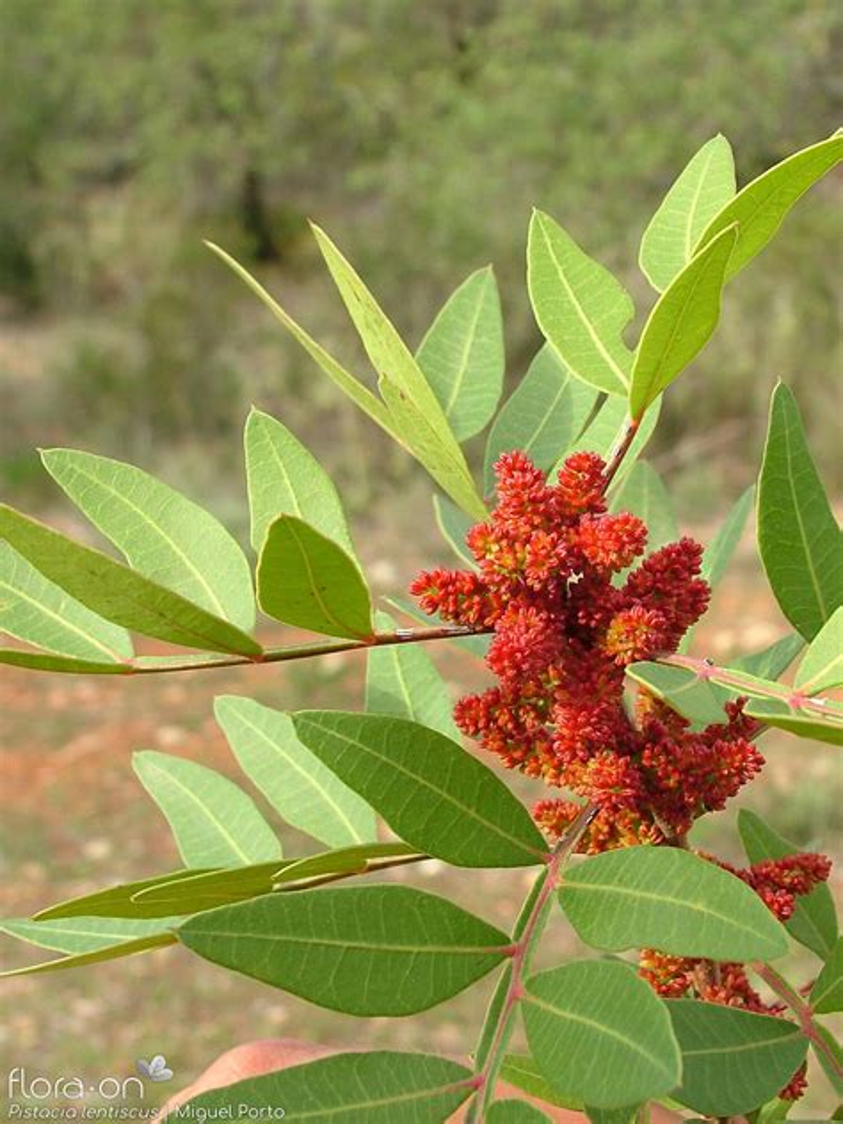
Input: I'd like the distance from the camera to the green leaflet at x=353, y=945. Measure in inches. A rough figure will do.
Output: 8 inches
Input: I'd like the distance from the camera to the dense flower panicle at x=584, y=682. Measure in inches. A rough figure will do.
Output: 9 inches
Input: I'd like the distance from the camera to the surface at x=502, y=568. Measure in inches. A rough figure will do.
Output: 9 inches
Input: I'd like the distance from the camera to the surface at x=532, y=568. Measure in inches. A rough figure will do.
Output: 9 inches
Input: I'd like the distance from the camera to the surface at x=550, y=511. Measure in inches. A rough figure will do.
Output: 9 inches
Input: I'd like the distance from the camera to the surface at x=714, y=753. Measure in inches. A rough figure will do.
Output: 9 inches
